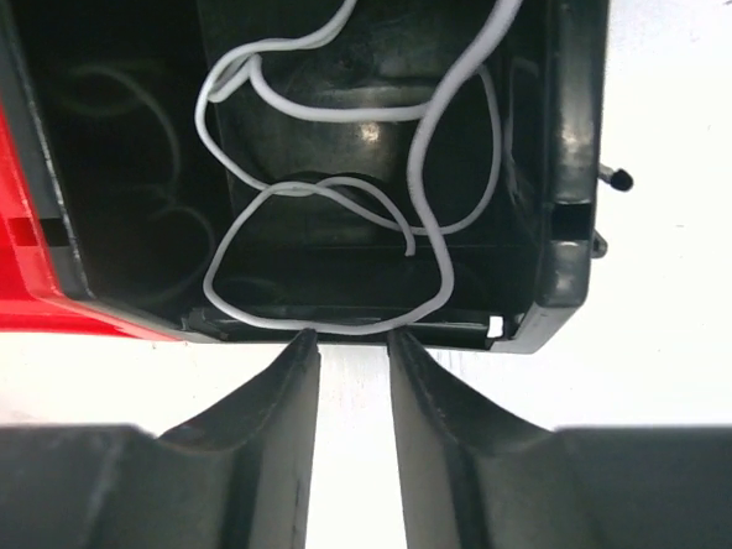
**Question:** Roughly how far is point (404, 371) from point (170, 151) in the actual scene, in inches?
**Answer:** 3.8

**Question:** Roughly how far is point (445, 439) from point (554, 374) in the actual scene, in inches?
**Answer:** 5.5

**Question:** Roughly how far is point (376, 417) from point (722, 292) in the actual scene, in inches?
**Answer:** 5.4

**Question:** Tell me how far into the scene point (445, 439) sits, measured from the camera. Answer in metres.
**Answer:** 0.064

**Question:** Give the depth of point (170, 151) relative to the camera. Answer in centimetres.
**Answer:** 14.3

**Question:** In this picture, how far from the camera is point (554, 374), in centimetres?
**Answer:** 18.7

